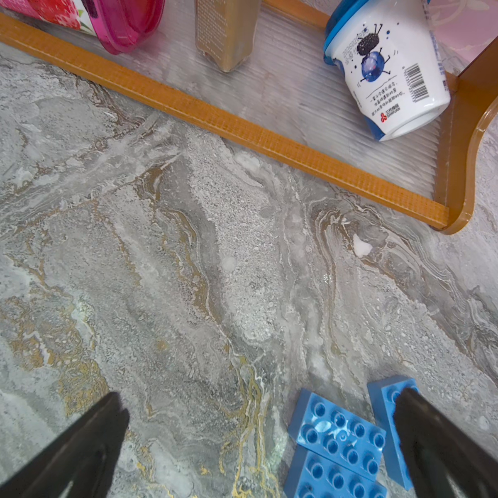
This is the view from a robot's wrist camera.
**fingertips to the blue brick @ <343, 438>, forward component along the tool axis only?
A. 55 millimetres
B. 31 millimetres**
A.

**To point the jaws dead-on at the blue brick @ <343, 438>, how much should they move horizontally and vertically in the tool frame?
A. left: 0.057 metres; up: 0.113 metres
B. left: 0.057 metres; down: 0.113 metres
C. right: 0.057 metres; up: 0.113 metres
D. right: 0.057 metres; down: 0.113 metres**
D.

